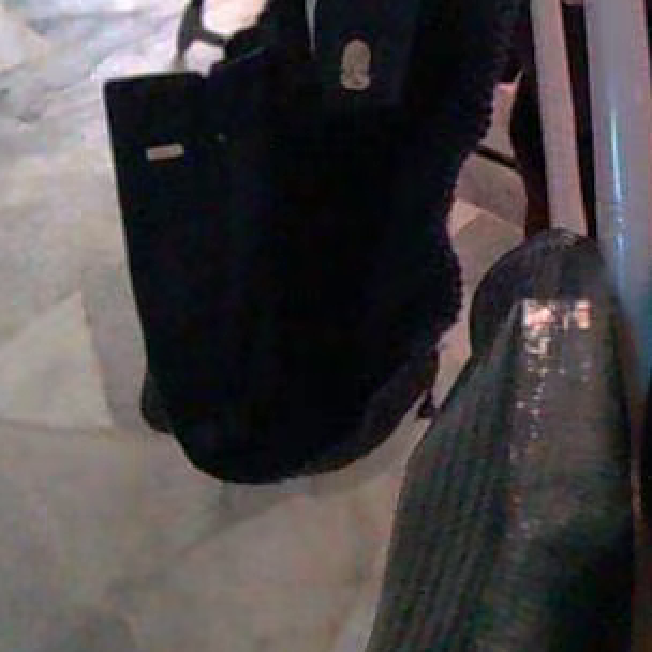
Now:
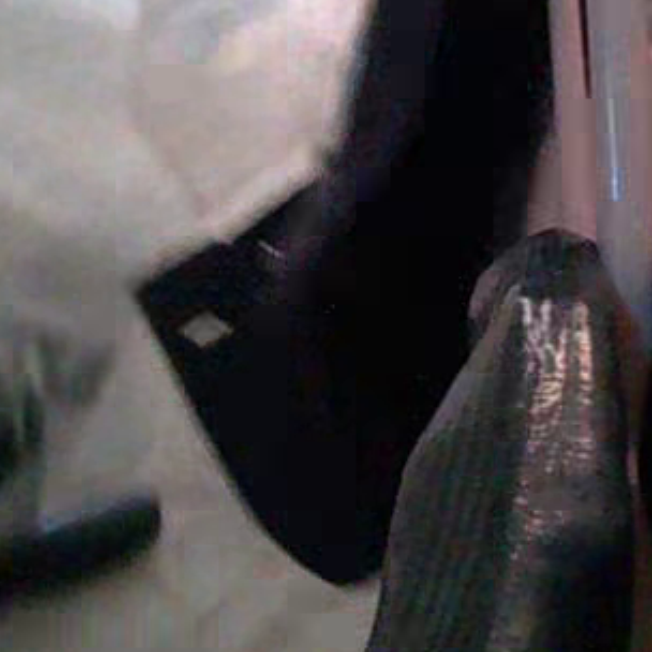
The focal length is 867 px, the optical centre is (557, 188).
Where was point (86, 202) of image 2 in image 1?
out of view
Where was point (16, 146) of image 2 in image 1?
out of view
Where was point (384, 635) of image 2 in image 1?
on the gripper
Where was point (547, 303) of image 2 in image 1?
on the gripper
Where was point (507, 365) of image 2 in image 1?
on the gripper
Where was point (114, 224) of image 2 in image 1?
out of view
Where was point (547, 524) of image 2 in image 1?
on the gripper
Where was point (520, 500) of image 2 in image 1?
on the gripper
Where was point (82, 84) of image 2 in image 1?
out of view
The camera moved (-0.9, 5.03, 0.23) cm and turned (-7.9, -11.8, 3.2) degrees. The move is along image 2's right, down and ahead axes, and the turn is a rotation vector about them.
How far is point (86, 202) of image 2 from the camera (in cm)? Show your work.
In image 1: out of view, so can't triangulate
Estimated depth ~ 86.6 cm
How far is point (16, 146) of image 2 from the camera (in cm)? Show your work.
In image 1: out of view, so can't triangulate
Estimated depth ~ 88.1 cm
